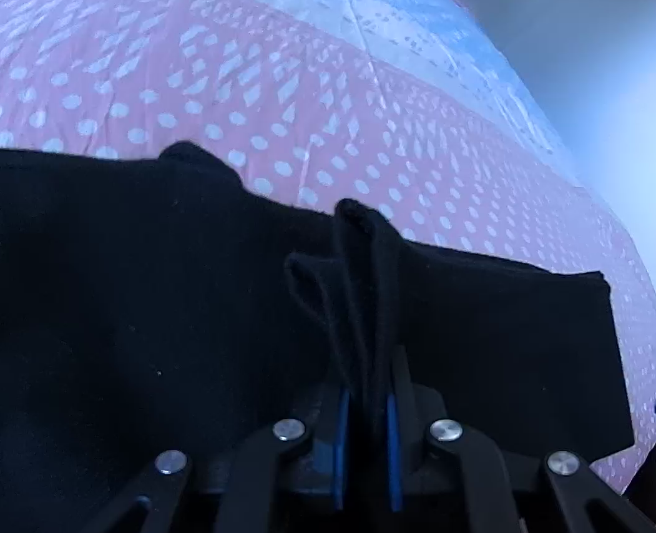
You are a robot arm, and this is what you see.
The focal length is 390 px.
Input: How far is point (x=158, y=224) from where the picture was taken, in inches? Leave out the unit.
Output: 4.5
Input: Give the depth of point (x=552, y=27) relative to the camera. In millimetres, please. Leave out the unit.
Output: 1543
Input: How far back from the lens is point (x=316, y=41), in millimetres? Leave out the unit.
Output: 275
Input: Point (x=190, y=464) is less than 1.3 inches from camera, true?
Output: no
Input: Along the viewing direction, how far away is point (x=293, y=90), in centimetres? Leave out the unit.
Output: 22.4
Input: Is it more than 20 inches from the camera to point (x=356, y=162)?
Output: no
